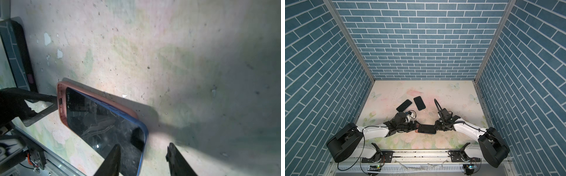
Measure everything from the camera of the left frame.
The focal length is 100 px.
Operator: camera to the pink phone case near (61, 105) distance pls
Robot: 17.1 cm.
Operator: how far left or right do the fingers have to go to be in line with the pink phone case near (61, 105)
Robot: Left 13.8 cm.
